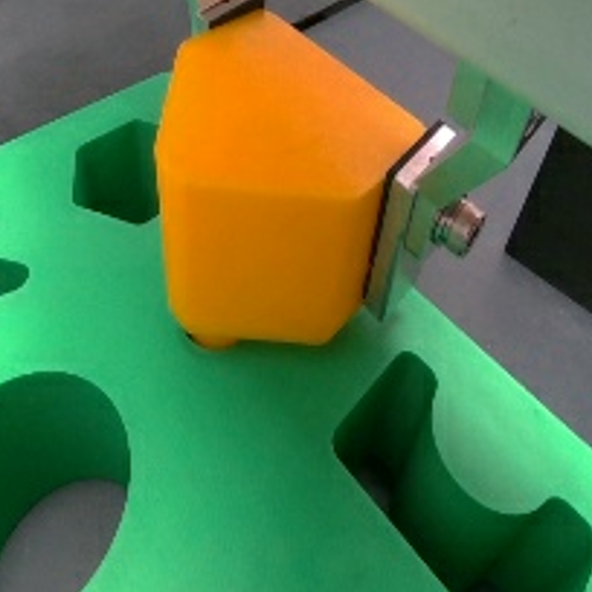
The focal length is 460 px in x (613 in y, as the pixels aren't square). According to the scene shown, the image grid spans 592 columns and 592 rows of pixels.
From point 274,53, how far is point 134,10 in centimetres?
20.5

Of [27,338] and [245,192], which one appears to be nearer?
[245,192]

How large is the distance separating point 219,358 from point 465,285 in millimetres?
157

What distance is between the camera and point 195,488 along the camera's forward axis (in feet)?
0.352

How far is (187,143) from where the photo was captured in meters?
0.102

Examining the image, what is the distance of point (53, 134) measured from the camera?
183mm

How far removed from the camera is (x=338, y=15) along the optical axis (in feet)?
1.314

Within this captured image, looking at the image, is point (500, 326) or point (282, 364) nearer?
point (282, 364)

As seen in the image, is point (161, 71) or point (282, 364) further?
point (161, 71)

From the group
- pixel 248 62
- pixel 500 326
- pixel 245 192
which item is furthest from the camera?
pixel 500 326

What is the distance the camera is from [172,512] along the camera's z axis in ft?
0.341

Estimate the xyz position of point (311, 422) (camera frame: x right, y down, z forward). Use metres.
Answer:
(0.004, 0.025, 0.119)

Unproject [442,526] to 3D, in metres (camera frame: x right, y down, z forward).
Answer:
(0.040, 0.048, 0.127)

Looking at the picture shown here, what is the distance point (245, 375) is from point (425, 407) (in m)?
0.054

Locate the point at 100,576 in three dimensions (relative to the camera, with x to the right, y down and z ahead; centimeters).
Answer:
(-4.2, 4.5, 9.5)

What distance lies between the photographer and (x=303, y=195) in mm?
97

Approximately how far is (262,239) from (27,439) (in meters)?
0.091

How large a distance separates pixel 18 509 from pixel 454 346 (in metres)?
0.148

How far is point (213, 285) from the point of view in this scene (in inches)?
4.32

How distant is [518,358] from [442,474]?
0.118 metres

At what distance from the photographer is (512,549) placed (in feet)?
0.443

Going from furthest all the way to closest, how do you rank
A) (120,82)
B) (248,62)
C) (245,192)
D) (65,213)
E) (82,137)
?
(120,82)
(82,137)
(65,213)
(248,62)
(245,192)

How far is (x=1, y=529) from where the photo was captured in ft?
0.472
